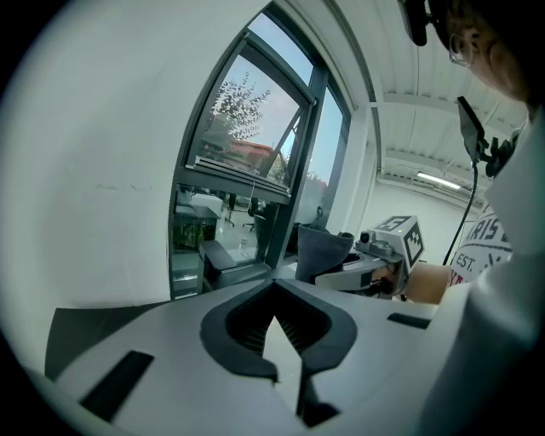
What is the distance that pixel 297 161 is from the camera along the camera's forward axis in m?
0.913

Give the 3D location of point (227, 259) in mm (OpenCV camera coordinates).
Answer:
(-83, 79, 227)

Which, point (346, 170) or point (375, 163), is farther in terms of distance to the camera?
point (375, 163)

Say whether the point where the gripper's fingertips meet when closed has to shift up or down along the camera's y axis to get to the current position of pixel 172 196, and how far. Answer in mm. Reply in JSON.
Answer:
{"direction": "up", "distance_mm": 128}

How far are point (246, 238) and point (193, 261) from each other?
0.440 metres

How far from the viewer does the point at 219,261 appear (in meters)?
0.211

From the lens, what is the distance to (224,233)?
0.868m

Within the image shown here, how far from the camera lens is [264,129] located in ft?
2.231

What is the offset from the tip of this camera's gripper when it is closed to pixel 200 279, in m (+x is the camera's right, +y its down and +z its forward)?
(-0.167, 0.086, 0.137)

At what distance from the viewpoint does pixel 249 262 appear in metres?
1.066

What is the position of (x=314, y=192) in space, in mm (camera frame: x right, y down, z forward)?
(486, -278, 1429)

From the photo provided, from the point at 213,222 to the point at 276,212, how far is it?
500 mm

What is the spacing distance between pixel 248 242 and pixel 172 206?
70.6 centimetres

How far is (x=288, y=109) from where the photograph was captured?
743 millimetres

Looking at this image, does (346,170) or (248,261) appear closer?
(248,261)

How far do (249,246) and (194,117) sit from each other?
0.946m

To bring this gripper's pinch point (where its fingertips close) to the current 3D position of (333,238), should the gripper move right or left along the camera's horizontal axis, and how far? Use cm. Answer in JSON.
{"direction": "right", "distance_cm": 5.9}

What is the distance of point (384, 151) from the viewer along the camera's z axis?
7.030ft

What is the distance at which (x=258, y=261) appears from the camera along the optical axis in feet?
3.699

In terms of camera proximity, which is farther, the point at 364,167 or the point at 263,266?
the point at 364,167

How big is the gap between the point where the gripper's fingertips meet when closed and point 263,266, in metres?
1.048

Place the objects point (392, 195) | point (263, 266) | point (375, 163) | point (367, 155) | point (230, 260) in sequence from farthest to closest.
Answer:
point (392, 195) → point (375, 163) → point (367, 155) → point (263, 266) → point (230, 260)

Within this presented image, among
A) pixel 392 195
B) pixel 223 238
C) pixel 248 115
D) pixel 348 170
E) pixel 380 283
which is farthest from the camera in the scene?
pixel 392 195

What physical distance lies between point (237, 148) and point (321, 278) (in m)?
0.680

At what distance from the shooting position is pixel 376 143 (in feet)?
6.725

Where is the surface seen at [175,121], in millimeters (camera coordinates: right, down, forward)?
(-194, -193, 186)

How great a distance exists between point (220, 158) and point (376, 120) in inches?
101.19
